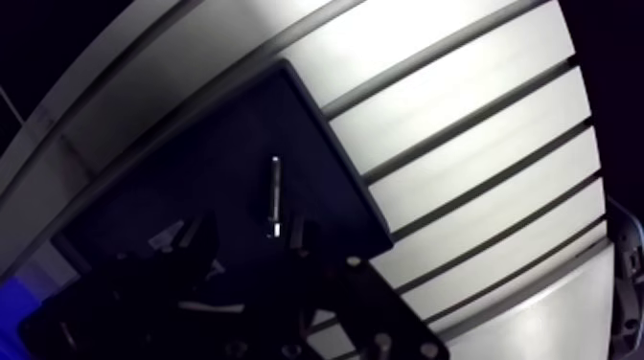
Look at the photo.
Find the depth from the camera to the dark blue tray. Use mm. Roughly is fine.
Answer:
It's about 217 mm away.
